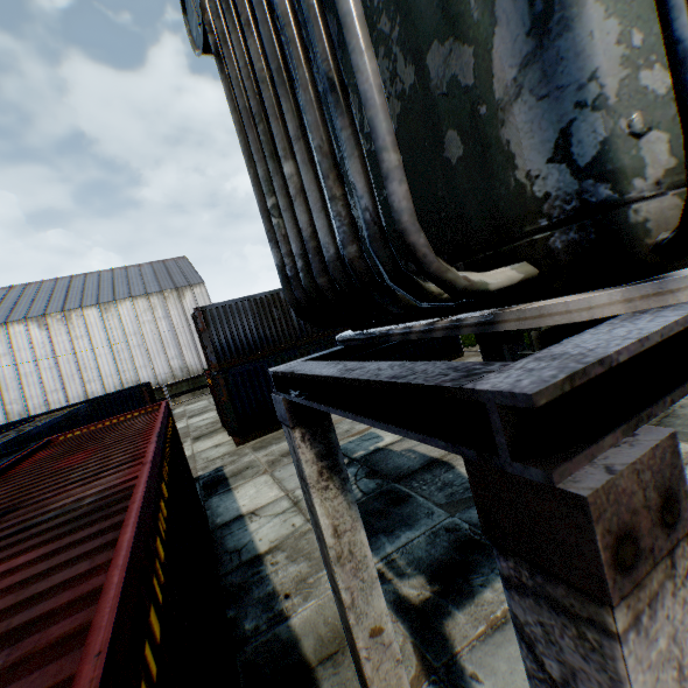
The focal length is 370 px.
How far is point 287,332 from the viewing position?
1855 centimetres

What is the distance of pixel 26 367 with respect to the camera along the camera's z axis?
33.7 meters

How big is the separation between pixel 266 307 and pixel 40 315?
2970cm

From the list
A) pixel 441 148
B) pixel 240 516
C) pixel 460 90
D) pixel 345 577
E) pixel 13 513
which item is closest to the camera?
pixel 460 90

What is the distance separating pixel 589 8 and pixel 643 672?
181 centimetres

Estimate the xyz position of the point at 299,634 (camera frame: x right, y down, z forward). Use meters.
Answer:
(-0.59, 3.85, 5.00)

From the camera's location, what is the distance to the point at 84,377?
3497cm

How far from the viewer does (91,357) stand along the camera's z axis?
117 ft

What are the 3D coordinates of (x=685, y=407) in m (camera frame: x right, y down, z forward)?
(7.30, 1.36, 7.87)

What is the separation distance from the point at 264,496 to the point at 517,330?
946cm

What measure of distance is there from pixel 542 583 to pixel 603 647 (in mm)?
140

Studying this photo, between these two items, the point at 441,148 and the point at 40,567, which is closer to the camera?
the point at 441,148

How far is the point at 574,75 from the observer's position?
122 centimetres

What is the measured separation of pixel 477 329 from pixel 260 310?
17119mm

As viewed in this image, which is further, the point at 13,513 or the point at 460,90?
the point at 13,513

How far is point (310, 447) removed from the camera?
2.71m

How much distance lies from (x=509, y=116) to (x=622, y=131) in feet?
1.24

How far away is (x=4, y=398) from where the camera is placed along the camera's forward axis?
3262 centimetres

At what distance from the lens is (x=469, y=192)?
5.38ft

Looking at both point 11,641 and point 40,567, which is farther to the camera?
point 40,567

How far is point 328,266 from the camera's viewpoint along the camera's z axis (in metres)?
1.80

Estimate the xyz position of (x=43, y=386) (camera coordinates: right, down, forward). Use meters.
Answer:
(-26.66, 3.76, 33.72)

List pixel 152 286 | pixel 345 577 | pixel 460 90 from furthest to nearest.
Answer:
pixel 152 286 → pixel 345 577 → pixel 460 90
